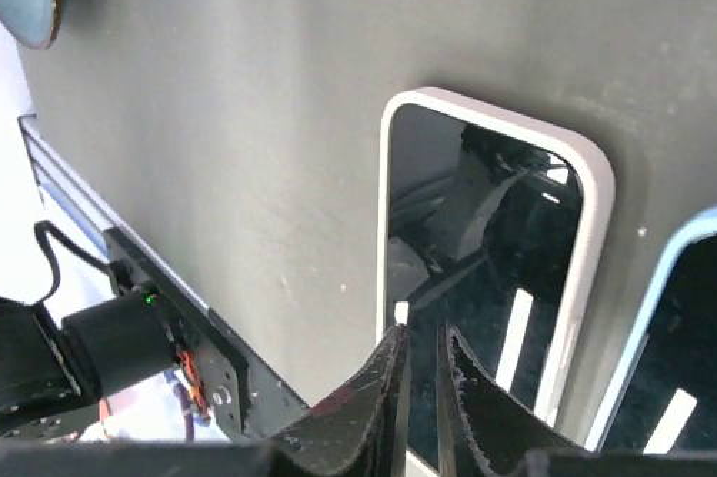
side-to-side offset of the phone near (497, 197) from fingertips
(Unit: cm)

2.0 right

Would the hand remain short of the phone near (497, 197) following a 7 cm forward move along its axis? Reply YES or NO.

NO

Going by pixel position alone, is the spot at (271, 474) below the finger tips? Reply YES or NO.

YES

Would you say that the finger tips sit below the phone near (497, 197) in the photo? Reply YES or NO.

YES

